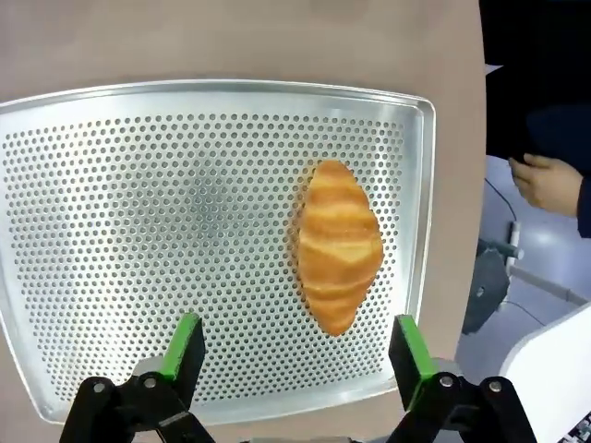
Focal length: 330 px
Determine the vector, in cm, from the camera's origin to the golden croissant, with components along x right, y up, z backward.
3.0, -1.5, -23.5
